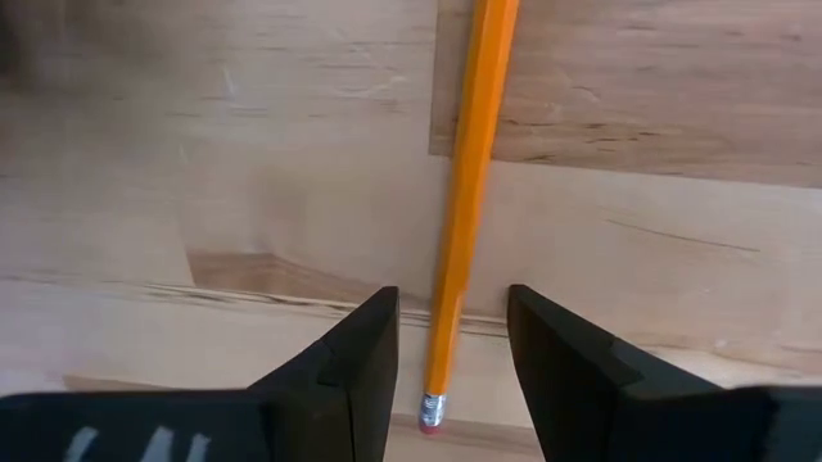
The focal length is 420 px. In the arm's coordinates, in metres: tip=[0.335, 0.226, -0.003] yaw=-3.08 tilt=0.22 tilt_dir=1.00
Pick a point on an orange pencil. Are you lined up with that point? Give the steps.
Orange pencil: at (464, 235)
Where the gripper would land: (459, 302)
Error right in the picture ≈ -0.001 m
Error up in the picture ≈ 0.021 m
Picture right, in the arm's axes = (cos(yaw), sin(yaw)) = (cos(-3.08), sin(-3.08)) = (-0.998, -0.062)
Picture up, in the arm's axes = (-sin(yaw), cos(yaw)) = (0.062, -0.998)
Move = error right × picture right + error up × picture up = -0.001 × (-0.998, -0.062) + 0.021 × (0.062, -0.998) = (0.002, -0.021) m
Target = tip + move = (0.335, 0.226) + (0.002, -0.021) = (0.337, 0.205) m
Length of the move = √(0.002² + (-0.021)²) = 0.021 m
Lined up (within 0.02 m)? 0.021 ≥ 0.02, so no
